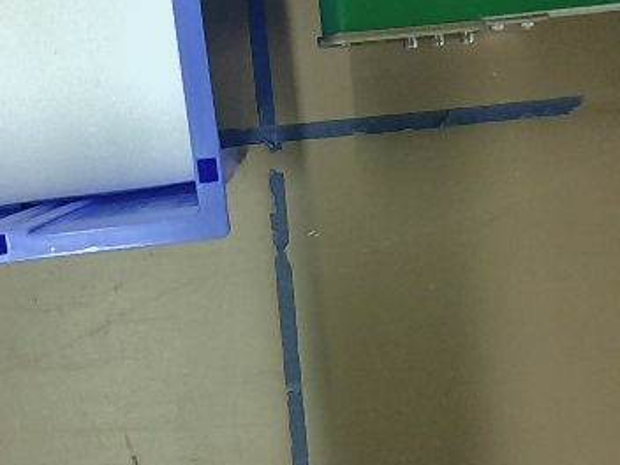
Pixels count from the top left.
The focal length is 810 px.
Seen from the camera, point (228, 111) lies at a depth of 46.7 centimetres.
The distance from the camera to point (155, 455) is 49.7 centimetres.
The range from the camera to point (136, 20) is 43.6 centimetres.
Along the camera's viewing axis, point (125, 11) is 43.6 centimetres out.
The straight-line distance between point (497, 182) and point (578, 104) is 6.3 centimetres.
